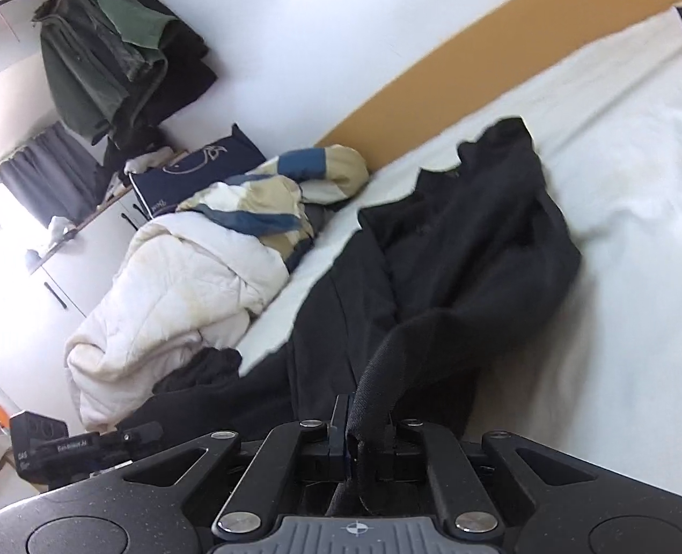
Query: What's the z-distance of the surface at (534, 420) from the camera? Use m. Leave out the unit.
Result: 0.235
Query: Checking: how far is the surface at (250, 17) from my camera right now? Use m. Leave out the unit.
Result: 1.098
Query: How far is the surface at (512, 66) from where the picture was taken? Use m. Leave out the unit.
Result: 0.818
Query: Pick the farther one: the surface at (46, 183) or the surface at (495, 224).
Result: surface at (46, 183)
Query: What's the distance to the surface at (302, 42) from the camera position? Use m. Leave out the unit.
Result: 1.096
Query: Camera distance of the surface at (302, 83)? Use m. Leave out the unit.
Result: 1.213
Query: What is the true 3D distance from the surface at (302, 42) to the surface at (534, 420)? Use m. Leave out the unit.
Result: 1.228
